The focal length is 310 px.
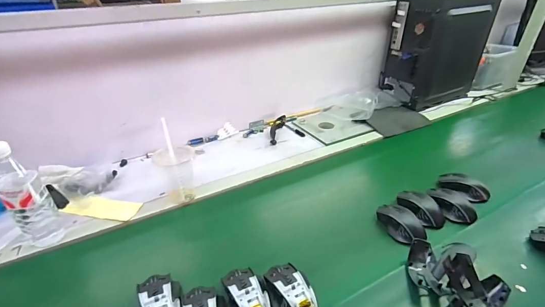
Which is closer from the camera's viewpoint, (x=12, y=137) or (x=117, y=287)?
(x=117, y=287)

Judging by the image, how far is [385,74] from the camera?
1.260 meters

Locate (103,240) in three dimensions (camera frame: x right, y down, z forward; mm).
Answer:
(-374, 194, 673)

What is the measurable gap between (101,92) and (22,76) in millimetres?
168

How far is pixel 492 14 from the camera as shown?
1.151 m

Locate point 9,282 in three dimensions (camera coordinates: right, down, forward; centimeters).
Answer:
(-51.5, 25.3, 59.0)

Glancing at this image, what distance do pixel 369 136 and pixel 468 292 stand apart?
0.600 metres

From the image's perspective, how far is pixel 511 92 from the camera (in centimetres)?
137.4

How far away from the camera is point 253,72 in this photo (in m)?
1.062

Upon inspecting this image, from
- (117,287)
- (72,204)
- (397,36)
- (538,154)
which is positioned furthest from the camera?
(397,36)

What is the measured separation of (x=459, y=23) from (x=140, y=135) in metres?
1.092

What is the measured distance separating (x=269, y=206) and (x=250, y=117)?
0.401 metres

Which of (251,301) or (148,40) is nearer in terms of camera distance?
(251,301)

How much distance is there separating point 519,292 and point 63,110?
1.089 meters

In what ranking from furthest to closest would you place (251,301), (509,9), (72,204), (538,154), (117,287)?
(509,9) > (538,154) > (72,204) > (117,287) > (251,301)

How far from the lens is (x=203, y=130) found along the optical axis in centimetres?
105.0

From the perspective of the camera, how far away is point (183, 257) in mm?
739

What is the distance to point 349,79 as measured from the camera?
125.4 cm

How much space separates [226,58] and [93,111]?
419 millimetres

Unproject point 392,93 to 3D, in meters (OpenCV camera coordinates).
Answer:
(0.484, -0.240, 1.261)

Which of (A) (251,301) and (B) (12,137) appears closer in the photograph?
(A) (251,301)

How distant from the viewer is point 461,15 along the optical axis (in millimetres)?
1040

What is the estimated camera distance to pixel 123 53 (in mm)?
825
